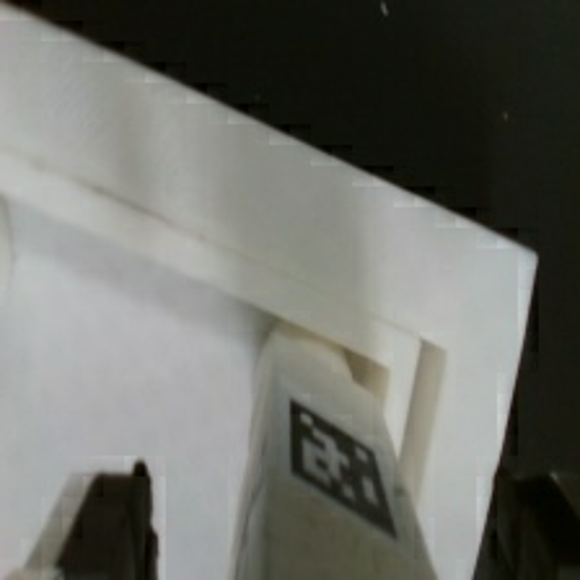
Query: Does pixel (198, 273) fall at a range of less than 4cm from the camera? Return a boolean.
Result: false
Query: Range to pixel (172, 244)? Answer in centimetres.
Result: 10.5cm
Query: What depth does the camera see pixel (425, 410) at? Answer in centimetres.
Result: 11.2cm
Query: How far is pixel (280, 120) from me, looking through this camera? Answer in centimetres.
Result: 13.0cm
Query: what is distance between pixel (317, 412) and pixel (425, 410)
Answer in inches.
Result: 1.5in
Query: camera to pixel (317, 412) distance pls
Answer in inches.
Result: 3.6in
